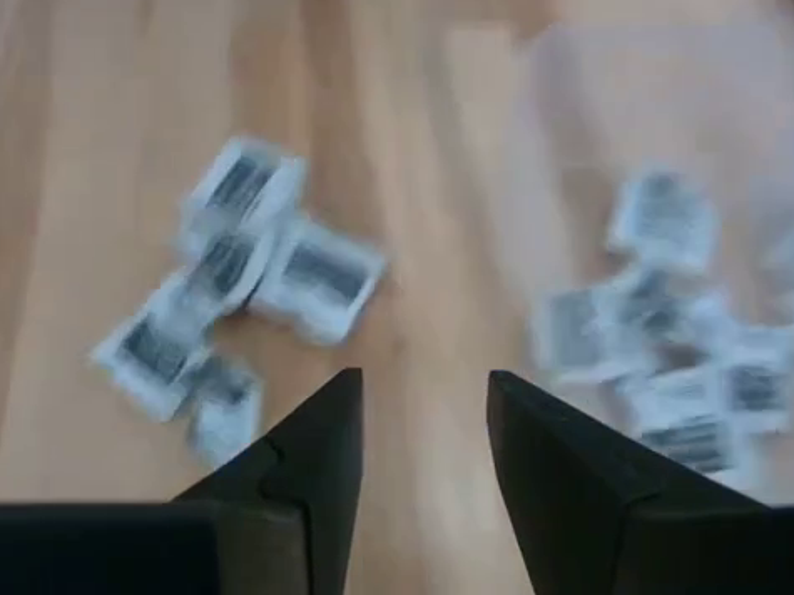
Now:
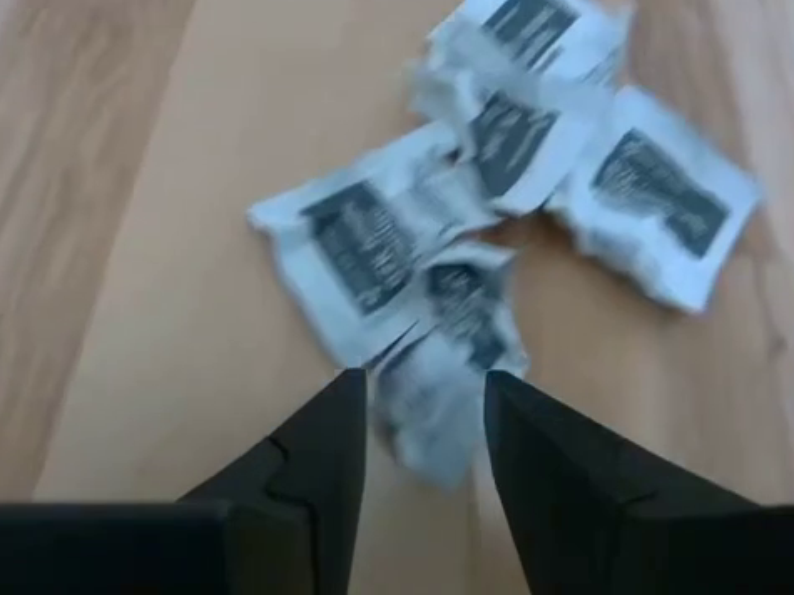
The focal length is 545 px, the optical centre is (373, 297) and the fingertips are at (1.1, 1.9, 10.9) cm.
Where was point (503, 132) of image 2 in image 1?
[226, 259]
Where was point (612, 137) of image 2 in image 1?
[289, 248]
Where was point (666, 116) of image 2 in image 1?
[320, 229]
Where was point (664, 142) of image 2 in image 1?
[320, 245]
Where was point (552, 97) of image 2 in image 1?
[255, 231]
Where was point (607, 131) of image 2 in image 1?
[286, 244]
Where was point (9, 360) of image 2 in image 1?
out of view
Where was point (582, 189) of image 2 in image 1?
[273, 284]
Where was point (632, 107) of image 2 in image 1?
[299, 227]
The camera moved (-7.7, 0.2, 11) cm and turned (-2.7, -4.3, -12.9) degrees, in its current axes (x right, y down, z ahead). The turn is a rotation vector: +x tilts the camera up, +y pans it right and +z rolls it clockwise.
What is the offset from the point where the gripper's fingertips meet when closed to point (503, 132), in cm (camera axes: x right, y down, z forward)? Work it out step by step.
Same point in image 1: (226, 259)
Lens distortion: small
Without the rotation = (226, 259) rotated by (2.7, 4.3, 12.9) degrees = (283, 207)
Parallax in x = 283 - 503 = -220 px
Pixels from centre = 283 - 373 = -90 px
Depth = (focal length * move right - pixels from centre * move ahead) / parallax = (545 * (-7.7) - (-90) * 11) / (-220) = (-4196.5 - (-990)) / (-220) = -3206.5 / (-220) = 14.6 cm
Right of the camera = (x - centre x) * depth / focal length = (503 - 373) * 14.6 / 545 = 3.5 cm
Down from the camera = (y - centre y) * depth / focal length = (132 - 297) * 14.6 / 545 = -4.4 cm
Offset = (right, down, depth) - fingertips = (3.5, -4.4, 14.6) - (1.1, 1.9, 10.9) = (2.4, -6.3, 3.7) cm
Is that point where the fingertips would close? no
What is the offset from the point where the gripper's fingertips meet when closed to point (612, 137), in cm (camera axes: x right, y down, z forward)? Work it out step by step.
Same point in image 1: (289, 248)
Lens distortion: small
Without the rotation = (289, 248) rotated by (2.7, 4.3, 12.9) degrees = (346, 210)
Parallax in x = 346 - 612 = -266 px
Pixels from centre = 346 - 373 = -27 px
Depth = (focal length * move right - pixels from centre * move ahead) / parallax = (545 * (-7.7) - (-27) * 11) / (-266) = (-4196.5 - (-297)) / (-266) = -3899.5 / (-266) = 14.7 cm
Right of the camera = (x - centre x) * depth / focal length = (612 - 373) * 14.7 / 545 = 6.4 cm
Down from the camera = (y - centre y) * depth / focal length = (137 - 297) * 14.7 / 545 = -4.3 cm
Offset = (right, down, depth) - fingertips = (6.4, -4.3, 14.7) - (1.1, 1.9, 10.9) = (5.3, -6.2, 3.8) cm
Is that point where the fingertips would close? no
